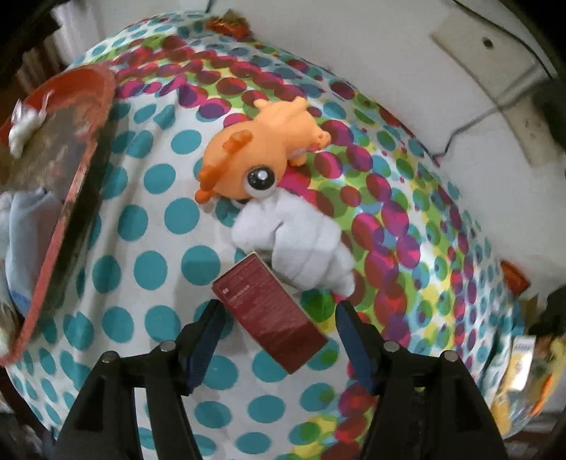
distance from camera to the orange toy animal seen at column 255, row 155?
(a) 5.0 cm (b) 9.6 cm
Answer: (b)
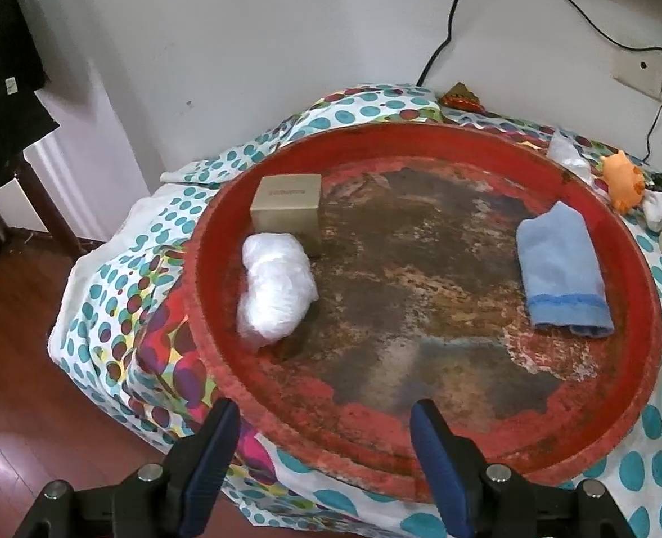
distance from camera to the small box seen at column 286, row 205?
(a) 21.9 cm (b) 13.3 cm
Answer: (a)
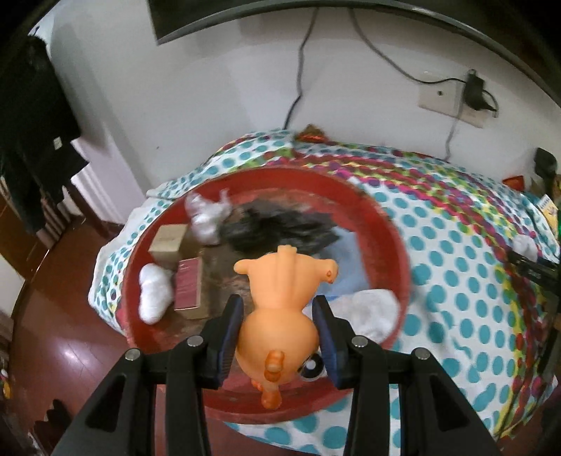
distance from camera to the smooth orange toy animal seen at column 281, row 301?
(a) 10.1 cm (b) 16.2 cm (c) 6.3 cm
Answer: (a)
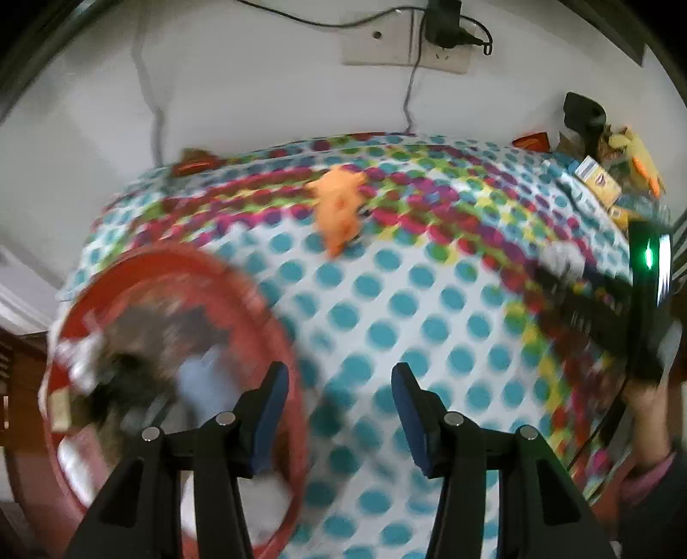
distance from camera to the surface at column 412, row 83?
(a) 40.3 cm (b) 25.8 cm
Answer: (b)
